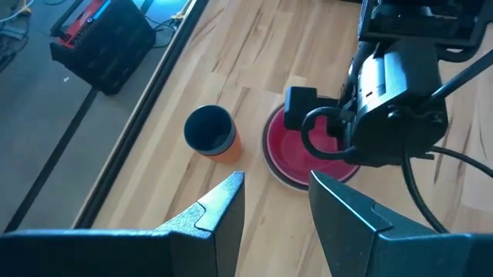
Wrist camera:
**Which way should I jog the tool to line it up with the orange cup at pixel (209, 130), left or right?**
Left!

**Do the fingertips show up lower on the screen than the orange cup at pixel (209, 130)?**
Yes.

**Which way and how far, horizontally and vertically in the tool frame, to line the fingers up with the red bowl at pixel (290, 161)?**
To line the gripper up with the red bowl at pixel (290, 161) in its own frame, it should move 6.0 cm right and 12.6 cm down.

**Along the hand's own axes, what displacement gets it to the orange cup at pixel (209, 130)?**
The gripper should go 7.9 cm left, 7.5 cm down and 31.8 cm forward.

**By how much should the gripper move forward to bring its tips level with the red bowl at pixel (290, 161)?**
Close to 30.0 cm.

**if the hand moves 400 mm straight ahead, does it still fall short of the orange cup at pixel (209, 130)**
no

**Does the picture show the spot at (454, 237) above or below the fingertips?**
The spot at (454, 237) appears below the fingertips in the picture.

